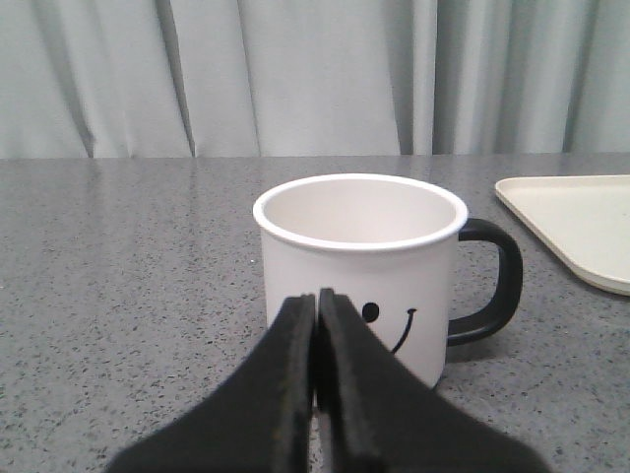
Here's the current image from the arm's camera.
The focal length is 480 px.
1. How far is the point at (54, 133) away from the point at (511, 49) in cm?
61.1
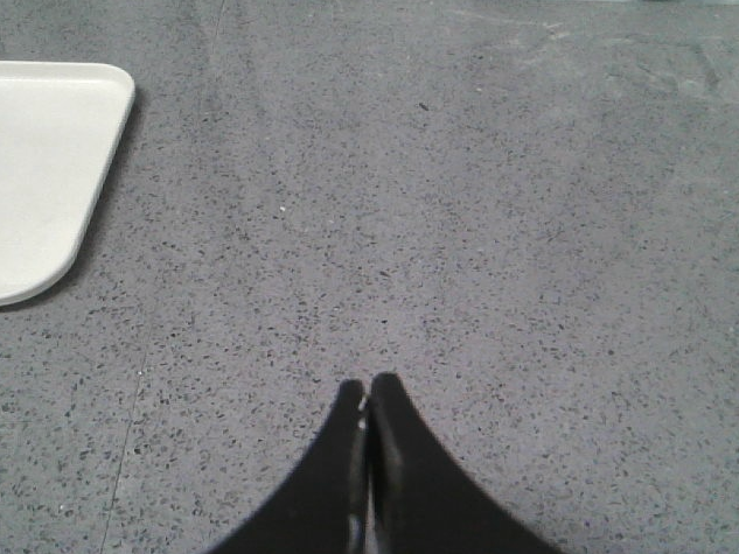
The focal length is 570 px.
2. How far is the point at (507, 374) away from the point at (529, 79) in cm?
28.8
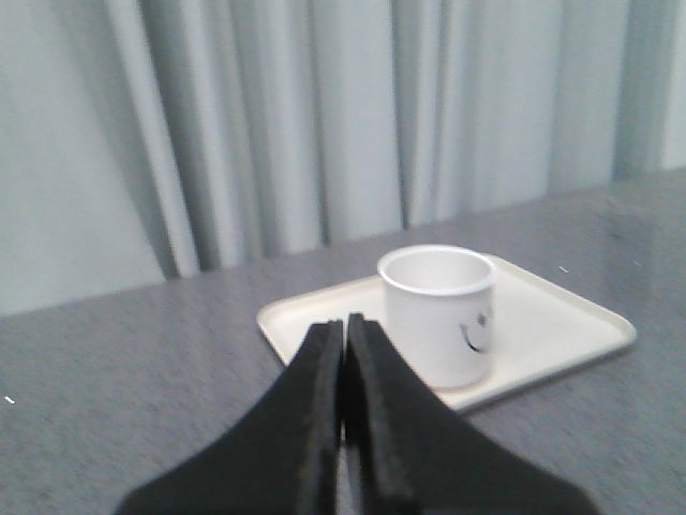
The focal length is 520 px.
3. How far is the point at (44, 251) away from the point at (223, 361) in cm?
26.9
